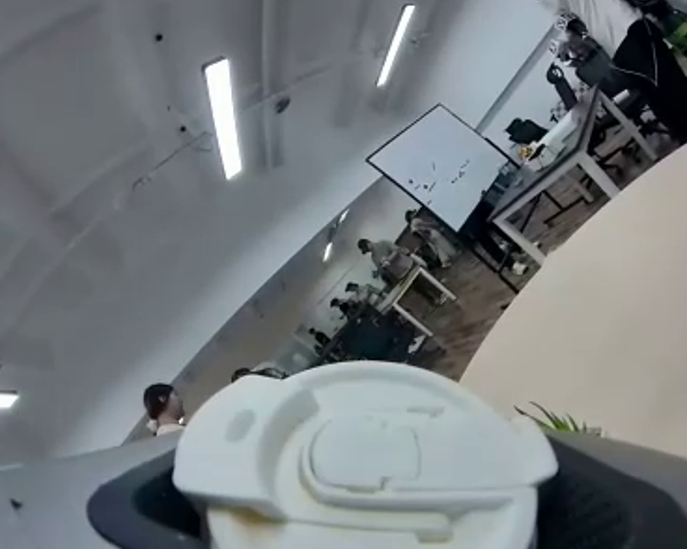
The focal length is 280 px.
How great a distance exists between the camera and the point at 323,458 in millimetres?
63

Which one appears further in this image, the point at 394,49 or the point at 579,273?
the point at 394,49

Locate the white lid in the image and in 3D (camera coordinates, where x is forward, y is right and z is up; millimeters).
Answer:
(364, 473), at (59, 4, -48)

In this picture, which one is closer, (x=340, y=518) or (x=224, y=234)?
(x=340, y=518)

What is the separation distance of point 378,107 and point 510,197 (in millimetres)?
4047

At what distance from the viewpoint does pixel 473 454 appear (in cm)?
6.1

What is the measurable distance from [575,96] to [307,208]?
3267 mm

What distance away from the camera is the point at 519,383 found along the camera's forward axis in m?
0.443

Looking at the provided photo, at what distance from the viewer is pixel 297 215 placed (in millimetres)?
3674

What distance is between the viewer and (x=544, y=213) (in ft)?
8.333

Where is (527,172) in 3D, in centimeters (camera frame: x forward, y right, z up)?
(154.2, 116.2, 67.1)

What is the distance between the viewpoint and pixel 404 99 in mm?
4590

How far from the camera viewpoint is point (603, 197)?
5.756 ft

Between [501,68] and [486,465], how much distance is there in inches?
194.37

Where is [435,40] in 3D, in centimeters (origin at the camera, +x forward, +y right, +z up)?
(351.8, 133.5, 364.0)

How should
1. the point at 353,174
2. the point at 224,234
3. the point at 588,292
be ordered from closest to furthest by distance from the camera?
the point at 588,292, the point at 224,234, the point at 353,174

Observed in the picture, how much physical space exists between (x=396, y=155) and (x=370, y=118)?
3.069 meters

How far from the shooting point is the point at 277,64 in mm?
2622
